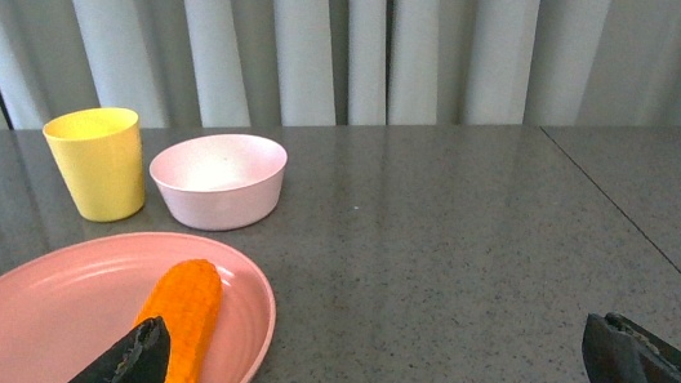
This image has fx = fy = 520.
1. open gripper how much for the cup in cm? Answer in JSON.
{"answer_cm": 7}
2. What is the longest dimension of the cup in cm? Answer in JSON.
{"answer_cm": 10}
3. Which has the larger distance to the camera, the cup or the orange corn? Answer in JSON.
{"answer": "cup"}
